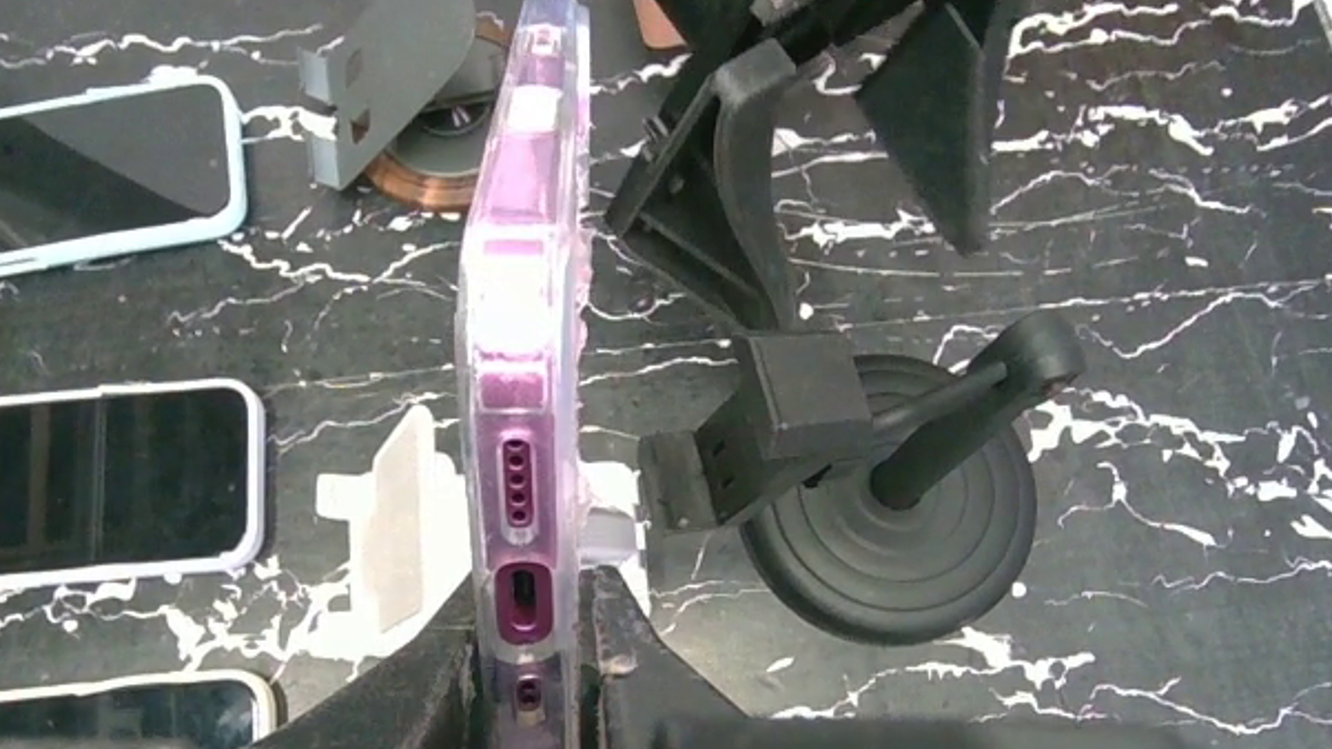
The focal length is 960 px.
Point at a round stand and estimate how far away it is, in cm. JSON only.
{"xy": [880, 572], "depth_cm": 35.9}
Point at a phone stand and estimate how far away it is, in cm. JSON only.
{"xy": [404, 85], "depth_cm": 37.1}
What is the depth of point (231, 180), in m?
0.401
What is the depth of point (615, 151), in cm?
41.7
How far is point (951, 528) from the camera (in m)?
0.355
